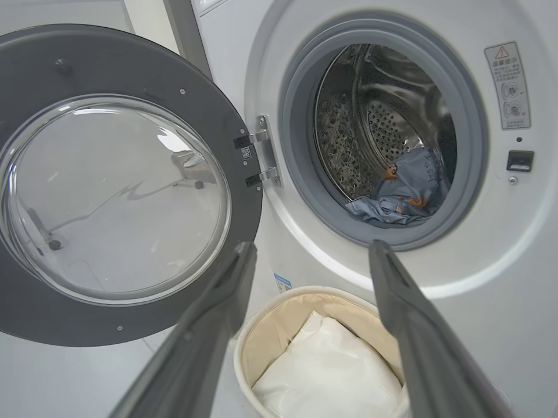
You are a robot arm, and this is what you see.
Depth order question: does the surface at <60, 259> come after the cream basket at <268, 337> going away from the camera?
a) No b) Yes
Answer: a
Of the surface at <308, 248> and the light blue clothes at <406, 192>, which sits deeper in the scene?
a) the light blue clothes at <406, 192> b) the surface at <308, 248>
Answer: b
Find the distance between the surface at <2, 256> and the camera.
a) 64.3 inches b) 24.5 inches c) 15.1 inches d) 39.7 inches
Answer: c
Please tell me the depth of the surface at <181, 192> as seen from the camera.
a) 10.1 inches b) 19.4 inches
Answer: b
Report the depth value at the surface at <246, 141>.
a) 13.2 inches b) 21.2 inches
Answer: b
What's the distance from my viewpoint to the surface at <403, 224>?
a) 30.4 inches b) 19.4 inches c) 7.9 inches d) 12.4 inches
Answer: b
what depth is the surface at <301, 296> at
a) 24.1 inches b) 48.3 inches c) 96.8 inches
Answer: a
